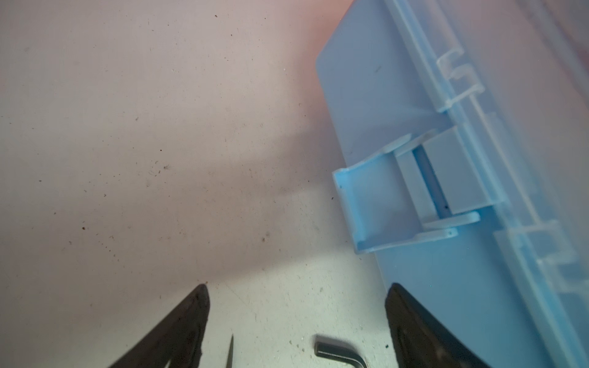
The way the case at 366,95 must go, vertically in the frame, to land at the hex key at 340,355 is down.
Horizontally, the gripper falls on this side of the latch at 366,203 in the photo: left
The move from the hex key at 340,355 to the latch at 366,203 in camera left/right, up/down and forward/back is 0.010 m right, 0.112 m up and 0.029 m back.
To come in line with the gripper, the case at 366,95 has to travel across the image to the left.
